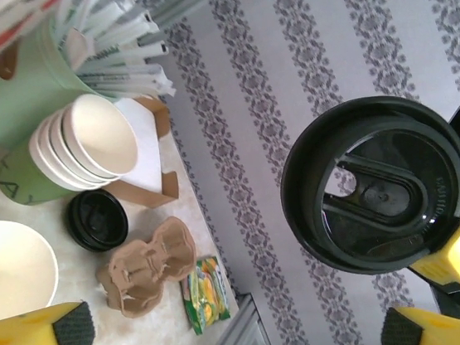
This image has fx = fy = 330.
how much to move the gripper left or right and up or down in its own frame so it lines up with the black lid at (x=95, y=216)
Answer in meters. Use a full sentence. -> The in-plane displacement from the gripper axis to the black lid at (x=95, y=216) amounts to 0.202 m left and 0.150 m down.
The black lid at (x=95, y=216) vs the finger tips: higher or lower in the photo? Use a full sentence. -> In the photo, the black lid at (x=95, y=216) appears higher than the finger tips.
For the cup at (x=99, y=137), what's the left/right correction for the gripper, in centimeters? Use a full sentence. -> The lateral offset of the cup at (x=99, y=137) from the gripper fingertips is 15.0 cm left.
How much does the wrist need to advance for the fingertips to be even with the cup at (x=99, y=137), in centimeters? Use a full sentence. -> Projected onto the approach axis, the distance from the fingertips to the cup at (x=99, y=137) comes to 27.9 cm.
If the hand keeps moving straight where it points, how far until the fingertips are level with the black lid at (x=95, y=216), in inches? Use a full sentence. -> The approach-axis offset between the TCP and the black lid at (x=95, y=216) is 13.3 in.
